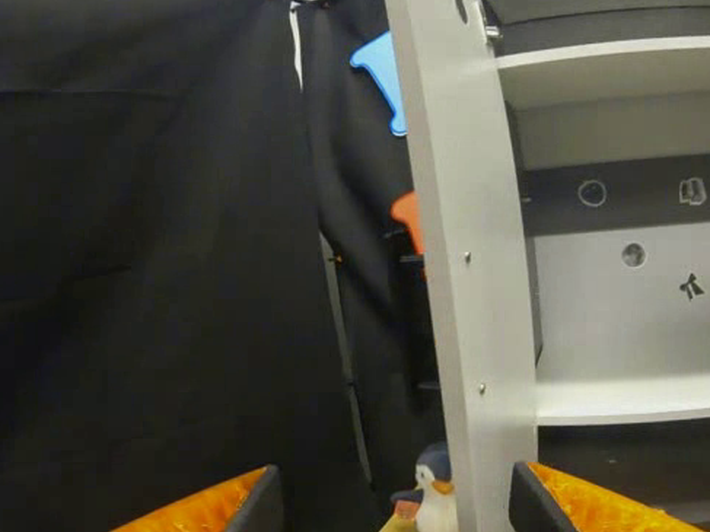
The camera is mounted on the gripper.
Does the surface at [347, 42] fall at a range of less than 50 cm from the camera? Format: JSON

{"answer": false}

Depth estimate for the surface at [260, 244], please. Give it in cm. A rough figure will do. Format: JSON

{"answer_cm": 106}

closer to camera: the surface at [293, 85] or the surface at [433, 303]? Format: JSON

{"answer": "surface at [433, 303]"}

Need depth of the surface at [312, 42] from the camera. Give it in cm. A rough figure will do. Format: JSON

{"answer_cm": 118}

